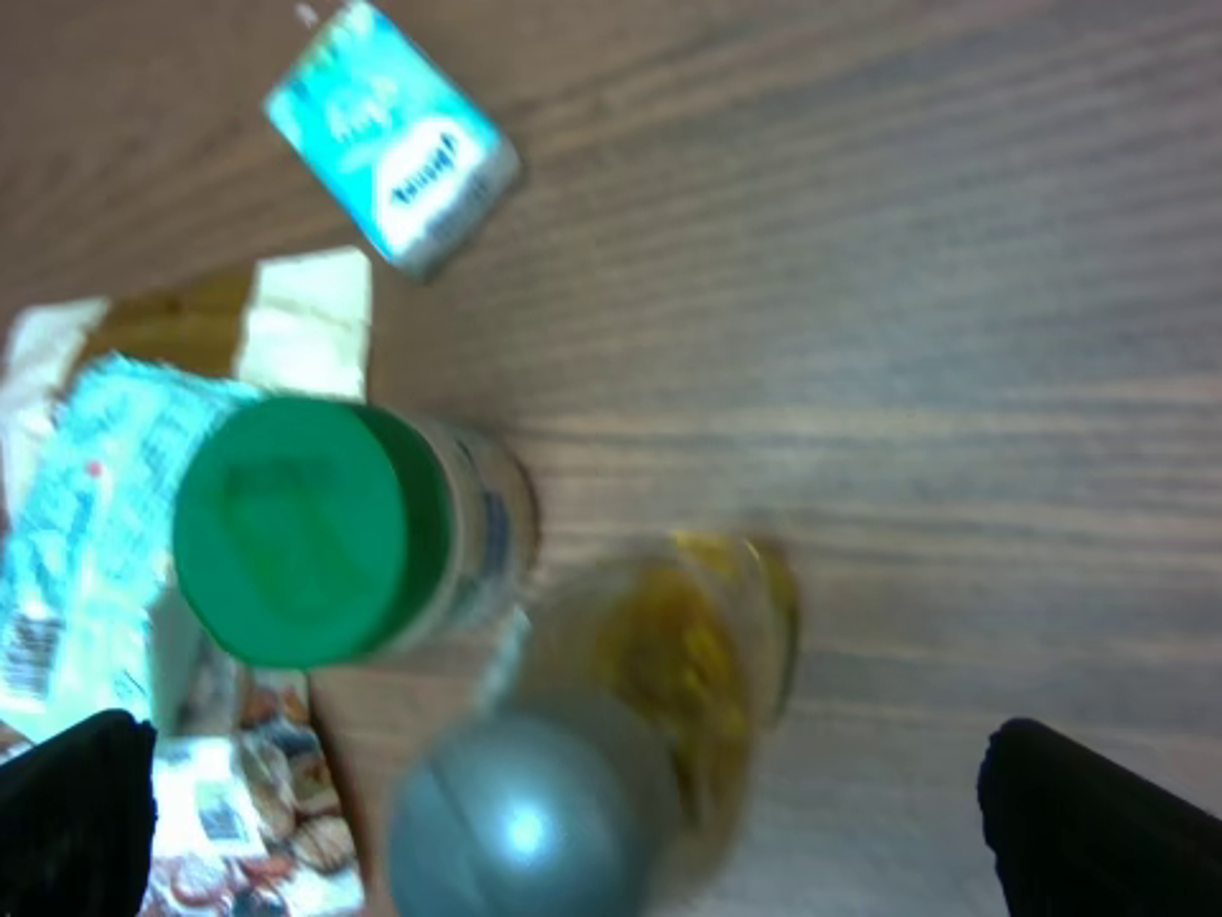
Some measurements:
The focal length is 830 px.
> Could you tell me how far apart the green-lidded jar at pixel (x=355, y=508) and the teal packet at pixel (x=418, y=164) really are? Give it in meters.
approx. 0.121 m
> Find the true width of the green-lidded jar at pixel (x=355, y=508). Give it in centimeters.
approx. 5.8 cm
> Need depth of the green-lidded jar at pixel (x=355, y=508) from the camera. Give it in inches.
approx. 7.4 in
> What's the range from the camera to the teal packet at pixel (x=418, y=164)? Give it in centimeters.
approx. 25.4 cm
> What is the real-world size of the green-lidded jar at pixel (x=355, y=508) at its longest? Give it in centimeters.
approx. 9.6 cm
